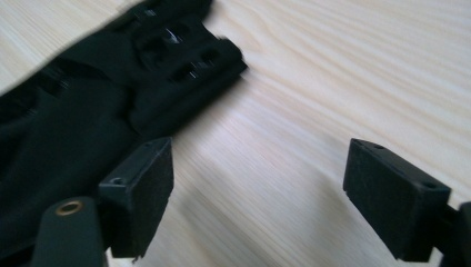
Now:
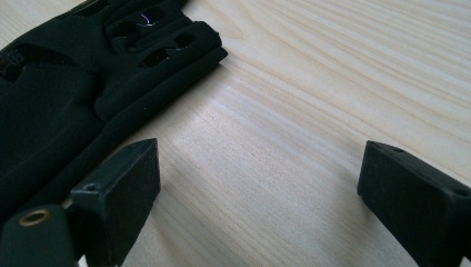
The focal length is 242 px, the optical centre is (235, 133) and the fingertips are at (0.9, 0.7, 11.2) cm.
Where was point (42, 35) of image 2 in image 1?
[79, 51]
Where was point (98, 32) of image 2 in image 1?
[128, 48]
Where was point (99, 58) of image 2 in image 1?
[130, 72]
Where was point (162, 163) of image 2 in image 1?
[190, 172]
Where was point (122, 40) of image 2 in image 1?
[151, 55]
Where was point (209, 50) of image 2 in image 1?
[231, 64]
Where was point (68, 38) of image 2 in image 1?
[102, 54]
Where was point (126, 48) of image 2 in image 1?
[154, 63]
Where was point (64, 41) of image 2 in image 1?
[99, 57]
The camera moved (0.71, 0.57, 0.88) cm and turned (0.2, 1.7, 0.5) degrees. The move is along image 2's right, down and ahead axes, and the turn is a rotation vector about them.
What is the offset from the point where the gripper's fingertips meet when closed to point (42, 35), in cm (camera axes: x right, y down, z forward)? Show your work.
Match in image 1: (79, 51)
Lens distortion: small
With the camera's turn undone = (79, 51) rotated by (-0.2, -1.7, -0.5) degrees = (68, 52)
Disparity in x = 68 - 42 = 26 px
Pixels from centre = 68 - 235 = -167 px
Depth = (focal length * move right - pixels from centre * move ahead) / disparity = (242 * 0.71 - (-167) * 0.88) / 26 = (171.82 - (-146.96)) / 26 = 318.78 / 26 = 12.3 cm
Right of the camera = (x - centre x) * depth / focal length = (42 - 235) * 12.3 / 242 = -9.8 cm
Down from the camera = (y - centre y) * depth / focal length = (35 - 133) * 12.3 / 242 = -5.0 cm
Offset = (right, down, depth) - fingertips = (-9.8, -5.0, 12.3) - (0.9, 0.7, 11.2) = (-10.7, -5.7, 1.1) cm
Is that point where the fingertips would close? no
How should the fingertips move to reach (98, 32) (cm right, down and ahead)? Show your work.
Match in image 1: (128, 48)
Lens distortion: small
With the camera's turn undone = (128, 48) rotated by (-0.2, -1.7, -0.5) degrees = (119, 49)
Disparity in x = 119 - 98 = 21 px
Pixels from centre = 119 - 235 = -116 px
Depth = (focal length * move right - pixels from centre * move ahead) / disparity = (242 * 0.71 - (-116) * 0.88) / 21 = (171.82 - (-102.08)) / 21 = 273.9 / 21 = 13.0 cm
Right of the camera = (x - centre x) * depth / focal length = (98 - 235) * 13.0 / 242 = -7.4 cm
Down from the camera = (y - centre y) * depth / focal length = (32 - 133) * 13.0 / 242 = -5.4 cm
Offset = (right, down, depth) - fingertips = (-7.4, -5.4, 13.0) - (0.9, 0.7, 11.2) = (-8.3, -6.1, 1.8) cm
Is that point where the fingertips would close? no
